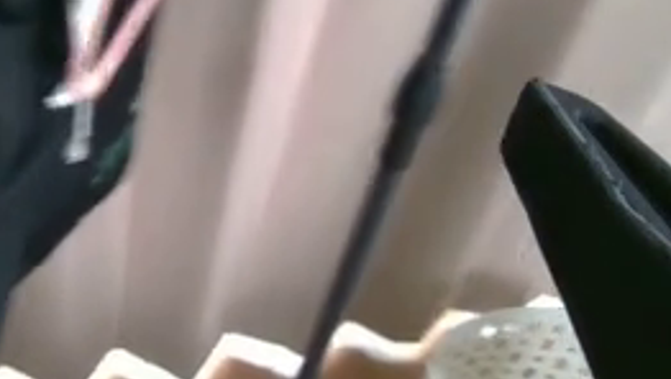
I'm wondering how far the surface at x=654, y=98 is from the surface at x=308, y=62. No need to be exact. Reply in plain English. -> I get 411 mm.
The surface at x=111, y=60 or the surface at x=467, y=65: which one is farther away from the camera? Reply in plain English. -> The farther one is the surface at x=467, y=65.
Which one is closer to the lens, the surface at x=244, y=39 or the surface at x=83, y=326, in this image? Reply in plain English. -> The surface at x=244, y=39 is closest.
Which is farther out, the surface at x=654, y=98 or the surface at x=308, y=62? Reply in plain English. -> The surface at x=654, y=98 lies farther out.
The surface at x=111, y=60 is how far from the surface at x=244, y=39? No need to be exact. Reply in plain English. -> Close to 322 mm.
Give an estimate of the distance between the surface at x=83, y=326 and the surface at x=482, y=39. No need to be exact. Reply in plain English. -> The distance is about 648 mm.
